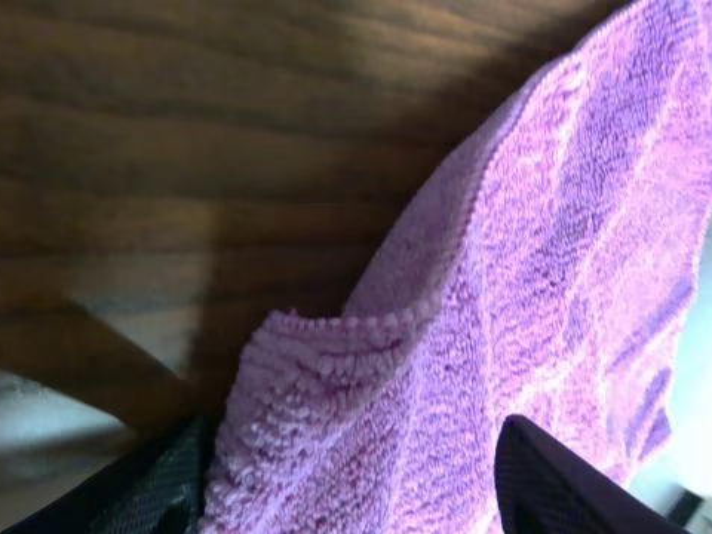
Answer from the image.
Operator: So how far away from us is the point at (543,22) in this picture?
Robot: 12.9 centimetres
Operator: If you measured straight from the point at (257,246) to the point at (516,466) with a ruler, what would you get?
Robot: 6.2 centimetres
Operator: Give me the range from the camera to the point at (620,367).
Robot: 24.3 centimetres
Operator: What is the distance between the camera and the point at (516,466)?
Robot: 8.4 centimetres
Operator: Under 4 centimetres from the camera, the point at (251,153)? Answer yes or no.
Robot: No
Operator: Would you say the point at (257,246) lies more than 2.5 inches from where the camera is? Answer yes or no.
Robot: Yes
